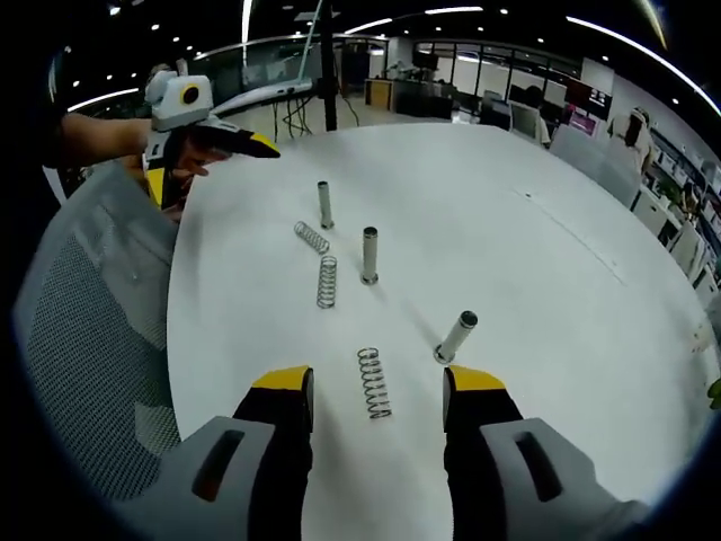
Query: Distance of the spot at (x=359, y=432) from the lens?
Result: 13.2 centimetres or so.
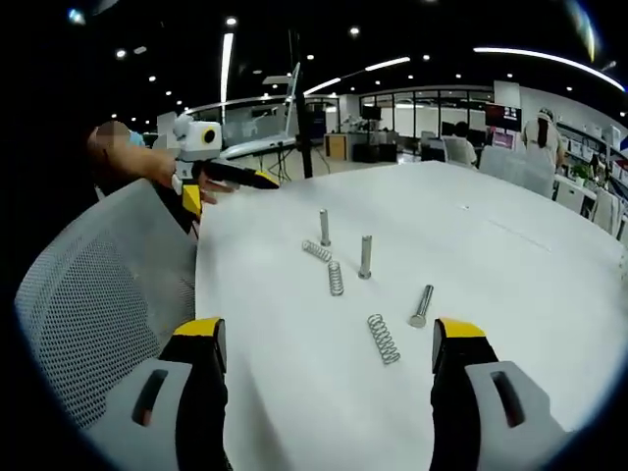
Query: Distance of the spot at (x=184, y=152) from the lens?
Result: 26.0 centimetres or so.
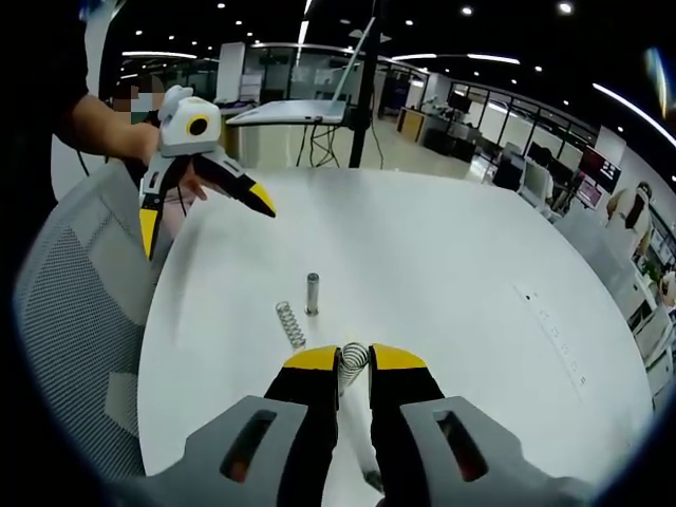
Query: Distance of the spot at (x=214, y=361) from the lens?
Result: 17.5 centimetres or so.
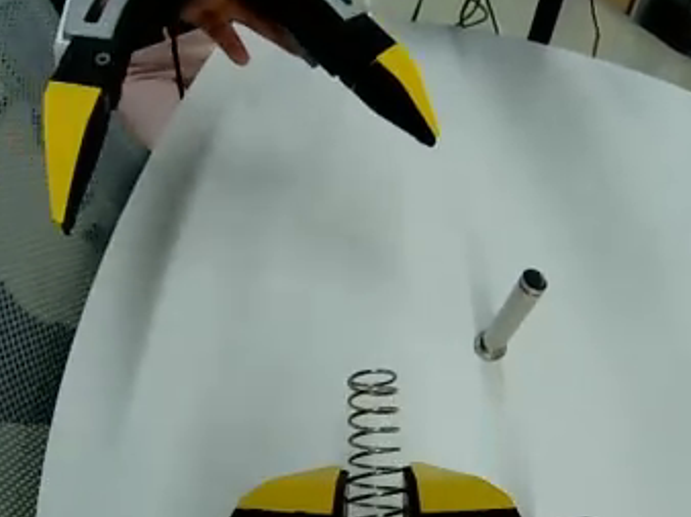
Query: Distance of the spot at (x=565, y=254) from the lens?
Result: 24.8 centimetres or so.
